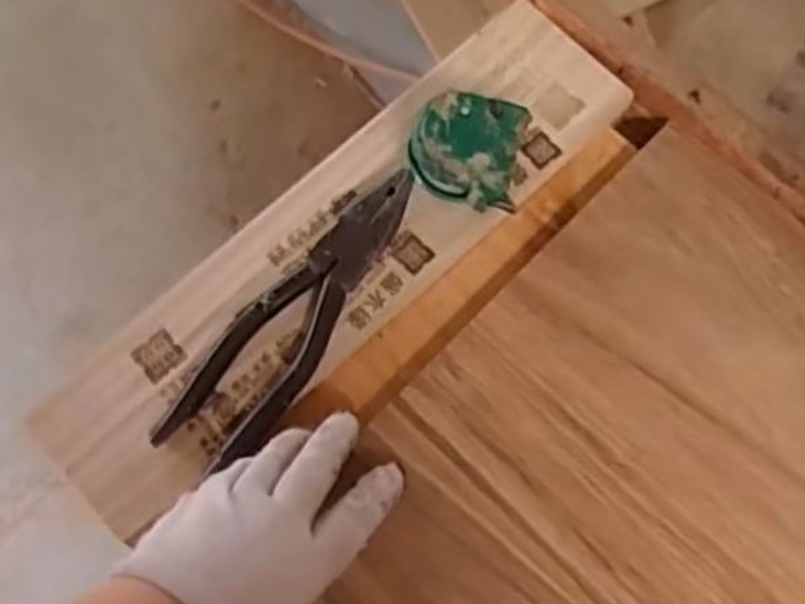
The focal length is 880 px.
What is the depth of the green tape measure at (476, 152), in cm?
46.9
